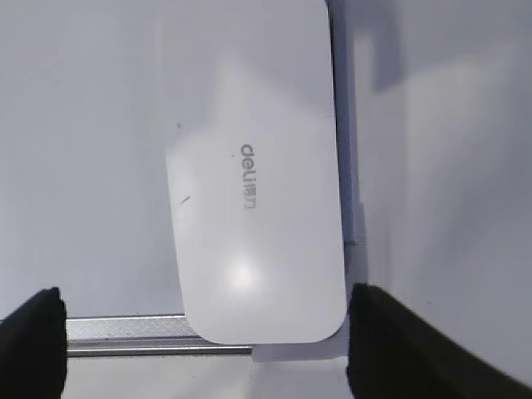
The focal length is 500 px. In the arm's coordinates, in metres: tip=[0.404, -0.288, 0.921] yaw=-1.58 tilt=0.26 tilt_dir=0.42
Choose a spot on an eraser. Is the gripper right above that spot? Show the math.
Eraser: at (252, 170)
Where the gripper would land: (220, 248)
Gap right in the image ≈ 0.012 m
Gap up in the image ≈ 0.029 m
Image right, in the arm's axes = (cos(yaw), sin(yaw)) = (cos(-1.58), sin(-1.58)) = (-0.009, -1.000)
Image up, in the arm's axes = (-sin(yaw), cos(yaw)) = (1.000, -0.009)
Move = gap right × image right + gap up × image up = 0.012 × (-0.009, -1.000) + 0.029 × (1.000, -0.009) = (0.029, -0.012) m
Goal = tip + move = (0.404, -0.288) + (0.029, -0.012) = (0.433, -0.300) m
Distance to move = √(0.029² + (-0.012)²) = 0.031 m
Lined up (within 0.02 m)? 0.031 ≥ 0.02, so no
